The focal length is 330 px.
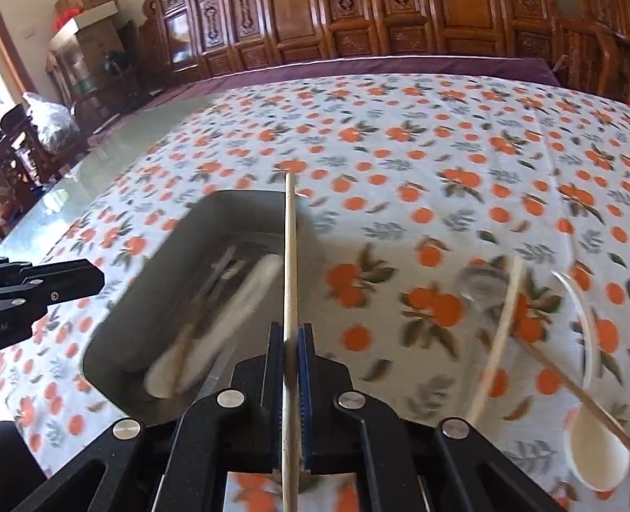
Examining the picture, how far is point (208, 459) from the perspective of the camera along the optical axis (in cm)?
5.7

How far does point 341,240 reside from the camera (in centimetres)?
30.0

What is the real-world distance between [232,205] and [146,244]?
0.142 m

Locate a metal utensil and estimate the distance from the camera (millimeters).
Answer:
(481, 283), 235 millimeters

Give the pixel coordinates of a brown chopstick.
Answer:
(600, 412)

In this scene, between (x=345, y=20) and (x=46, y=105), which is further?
(x=46, y=105)

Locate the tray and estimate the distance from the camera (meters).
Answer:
[162, 266], 0.270 meters

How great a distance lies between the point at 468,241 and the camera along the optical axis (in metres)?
0.265

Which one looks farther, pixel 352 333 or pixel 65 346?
pixel 65 346

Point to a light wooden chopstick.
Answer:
(290,266)

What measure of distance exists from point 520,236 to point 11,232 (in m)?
1.012

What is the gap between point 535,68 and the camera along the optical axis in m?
0.767

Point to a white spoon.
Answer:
[589, 439]

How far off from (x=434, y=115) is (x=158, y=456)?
493mm

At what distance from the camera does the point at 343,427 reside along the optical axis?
7.4cm

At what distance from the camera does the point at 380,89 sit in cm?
54.0

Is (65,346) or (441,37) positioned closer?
(65,346)

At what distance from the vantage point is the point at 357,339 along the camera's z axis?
0.229 m

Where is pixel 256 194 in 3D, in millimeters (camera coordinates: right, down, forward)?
(-52, -55, 292)

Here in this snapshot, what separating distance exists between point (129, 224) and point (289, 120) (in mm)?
302

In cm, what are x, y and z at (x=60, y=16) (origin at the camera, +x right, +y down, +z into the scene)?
(-154.4, -150.6, 118.9)

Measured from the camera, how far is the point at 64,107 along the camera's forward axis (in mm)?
1389
